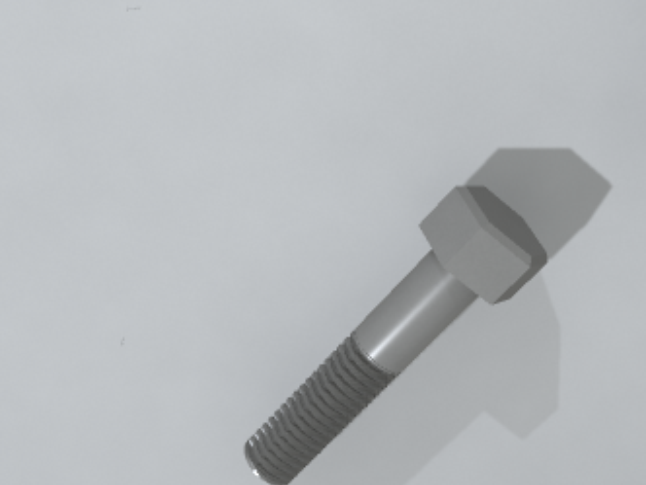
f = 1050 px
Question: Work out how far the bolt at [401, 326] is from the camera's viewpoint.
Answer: 24.2 cm

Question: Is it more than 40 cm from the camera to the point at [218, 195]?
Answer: no

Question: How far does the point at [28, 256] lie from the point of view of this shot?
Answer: 26.6 cm

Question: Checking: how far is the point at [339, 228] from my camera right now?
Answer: 25.5 cm

